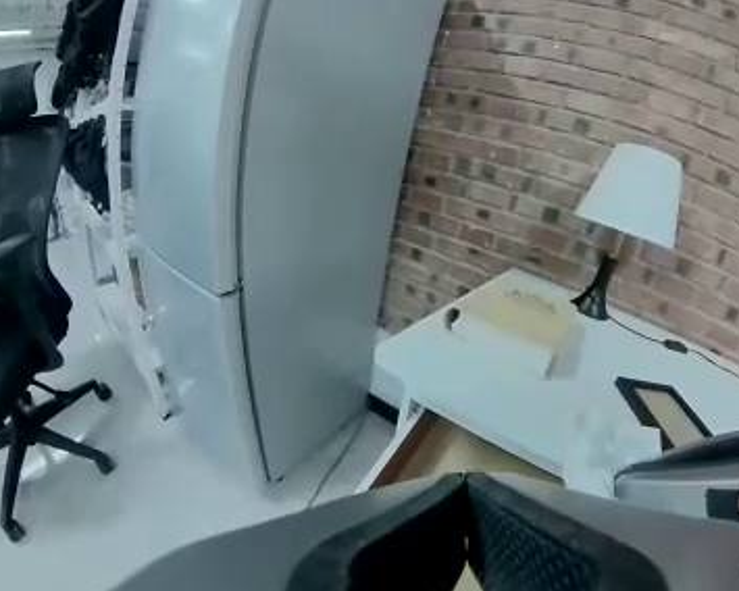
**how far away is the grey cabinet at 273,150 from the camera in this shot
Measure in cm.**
56.0

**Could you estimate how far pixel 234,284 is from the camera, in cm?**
60.1

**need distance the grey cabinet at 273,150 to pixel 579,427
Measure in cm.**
60.9

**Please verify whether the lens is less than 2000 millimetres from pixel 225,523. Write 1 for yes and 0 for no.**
1

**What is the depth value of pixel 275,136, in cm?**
55.0

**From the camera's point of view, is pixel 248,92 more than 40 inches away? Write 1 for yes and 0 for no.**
0

